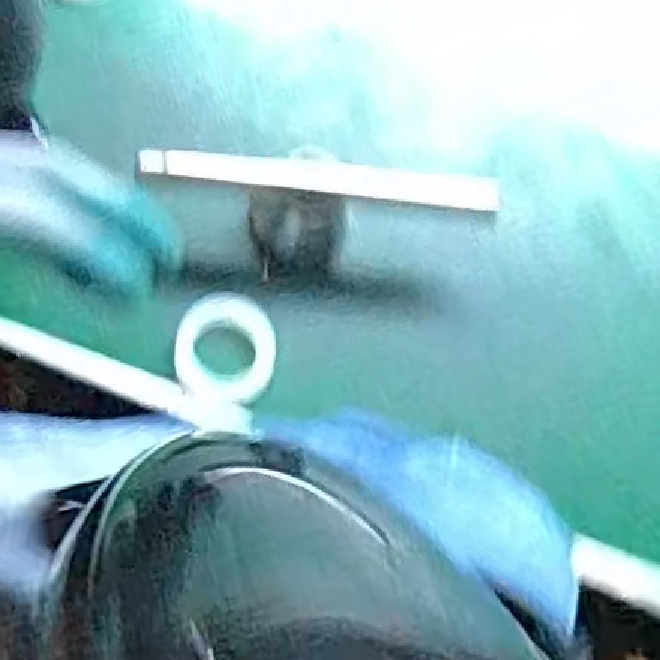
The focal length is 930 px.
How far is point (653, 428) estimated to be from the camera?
1.975 ft

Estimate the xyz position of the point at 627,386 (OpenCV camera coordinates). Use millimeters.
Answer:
(171, 27, 607)

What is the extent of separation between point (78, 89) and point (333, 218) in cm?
20.2

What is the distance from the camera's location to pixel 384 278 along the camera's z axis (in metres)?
0.575

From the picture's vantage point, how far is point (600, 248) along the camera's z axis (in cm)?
61.6

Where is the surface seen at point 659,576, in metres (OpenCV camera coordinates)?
(0.170, 0.124, 0.572)

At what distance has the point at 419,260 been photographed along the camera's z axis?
0.566 metres

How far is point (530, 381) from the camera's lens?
0.594m

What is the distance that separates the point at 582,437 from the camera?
1.967 feet

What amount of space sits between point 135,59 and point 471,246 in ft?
0.821

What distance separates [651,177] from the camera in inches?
24.60

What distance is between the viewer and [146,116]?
0.608 metres

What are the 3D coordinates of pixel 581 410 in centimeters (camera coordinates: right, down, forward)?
(14.2, 4.1, 59.6)

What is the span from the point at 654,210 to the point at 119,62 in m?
0.356

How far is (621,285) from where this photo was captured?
2.018 feet
